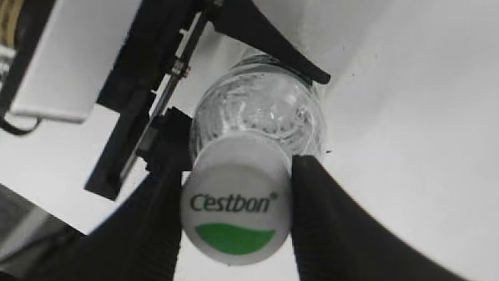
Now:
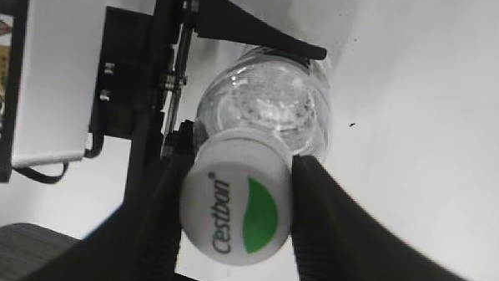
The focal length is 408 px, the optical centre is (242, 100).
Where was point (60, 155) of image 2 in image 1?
[60, 114]
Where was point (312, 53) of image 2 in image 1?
[317, 76]
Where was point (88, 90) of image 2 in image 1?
[109, 57]
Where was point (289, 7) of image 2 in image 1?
[300, 24]
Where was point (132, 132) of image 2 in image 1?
[124, 107]
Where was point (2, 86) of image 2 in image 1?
[1, 27]
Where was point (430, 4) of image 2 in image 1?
[430, 58]
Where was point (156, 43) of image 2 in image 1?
[172, 25]
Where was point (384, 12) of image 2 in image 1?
[386, 54]
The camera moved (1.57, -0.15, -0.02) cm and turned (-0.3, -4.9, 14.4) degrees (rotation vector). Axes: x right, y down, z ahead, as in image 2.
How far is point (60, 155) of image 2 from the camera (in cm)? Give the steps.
In image 1: (60, 114)
Lens distortion: small
With the camera's turn undone = (60, 114) rotated by (0.3, 4.9, -14.4) degrees = (109, 151)
Parallax in x = 109 - 60 = 49 px
Pixels from centre = 109 - 242 = -133 px
Depth = (focal length * move right - pixels from centre * move ahead) / parallax = (408 * 1.57 - (-133) * (-0.02)) / 49 = (640.56 - 2.66) / 49 = 637.9 / 49 = 13.0 cm
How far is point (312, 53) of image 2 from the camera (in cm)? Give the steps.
In image 1: (317, 76)
Lens distortion: small
With the camera's turn undone = (317, 76) rotated by (0.3, 4.9, -14.4) degrees = (345, 51)
Parallax in x = 345 - 312 = 33 px
Pixels from centre = 345 - 242 = 103 px
Depth = (focal length * move right - pixels from centre * move ahead) / parallax = (408 * 1.57 - 103 * (-0.02)) / 33 = (640.56 - (-2.06)) / 33 = 642.62 / 33 = 19.5 cm
